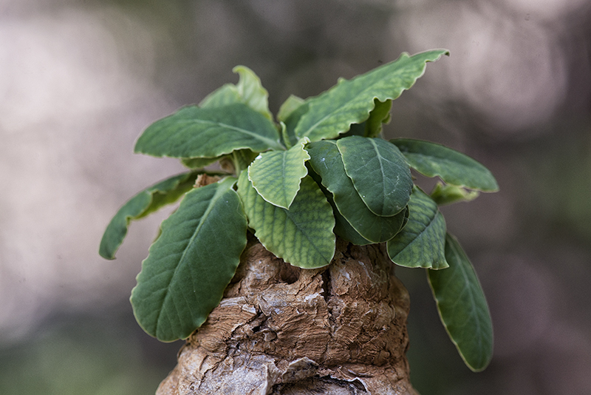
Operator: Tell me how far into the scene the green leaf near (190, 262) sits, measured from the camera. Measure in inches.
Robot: 9.5 in
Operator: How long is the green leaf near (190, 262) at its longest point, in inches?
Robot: 2.5 in
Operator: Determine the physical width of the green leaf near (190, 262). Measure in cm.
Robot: 3.1 cm
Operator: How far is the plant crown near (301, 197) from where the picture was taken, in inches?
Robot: 9.4 in
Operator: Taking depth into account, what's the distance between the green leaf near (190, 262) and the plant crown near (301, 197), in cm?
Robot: 4.7 cm
